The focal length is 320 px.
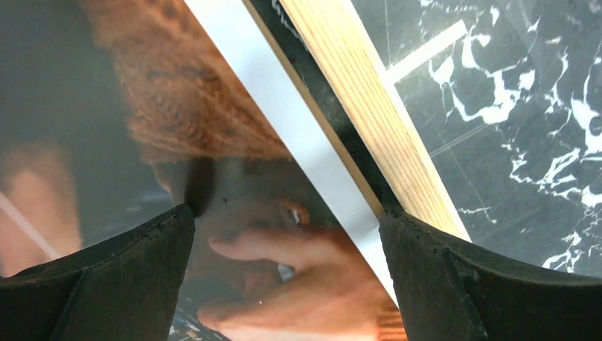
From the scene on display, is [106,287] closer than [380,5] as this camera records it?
Yes

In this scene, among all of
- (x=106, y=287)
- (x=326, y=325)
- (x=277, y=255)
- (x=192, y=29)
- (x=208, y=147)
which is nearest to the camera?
(x=106, y=287)

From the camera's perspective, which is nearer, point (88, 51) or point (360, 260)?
point (88, 51)

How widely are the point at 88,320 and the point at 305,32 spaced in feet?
0.342

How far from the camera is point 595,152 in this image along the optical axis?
0.146 m

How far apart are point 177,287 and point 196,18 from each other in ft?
0.332

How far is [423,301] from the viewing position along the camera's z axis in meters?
0.103

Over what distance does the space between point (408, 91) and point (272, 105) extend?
0.177 feet

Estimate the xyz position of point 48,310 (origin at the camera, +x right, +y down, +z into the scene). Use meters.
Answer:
(-0.048, 0.027, 0.059)

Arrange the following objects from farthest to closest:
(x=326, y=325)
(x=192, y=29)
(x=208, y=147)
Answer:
1. (x=326, y=325)
2. (x=208, y=147)
3. (x=192, y=29)

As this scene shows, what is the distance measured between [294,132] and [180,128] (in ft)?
0.151

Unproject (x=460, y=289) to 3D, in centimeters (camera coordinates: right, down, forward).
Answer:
(4.0, 3.0, 8.1)

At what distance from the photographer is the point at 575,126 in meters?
0.140

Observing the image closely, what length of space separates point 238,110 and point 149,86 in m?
0.035

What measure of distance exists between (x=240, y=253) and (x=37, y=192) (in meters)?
0.096

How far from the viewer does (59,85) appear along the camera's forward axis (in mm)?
118

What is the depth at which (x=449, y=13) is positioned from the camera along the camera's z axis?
11.6cm

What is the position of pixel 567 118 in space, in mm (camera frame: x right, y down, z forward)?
(112, -22, 137)

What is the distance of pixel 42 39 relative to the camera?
111 millimetres

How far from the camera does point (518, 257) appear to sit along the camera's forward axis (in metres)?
0.174

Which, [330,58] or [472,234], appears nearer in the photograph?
[330,58]

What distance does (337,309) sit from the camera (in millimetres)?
184

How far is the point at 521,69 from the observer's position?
12.7cm
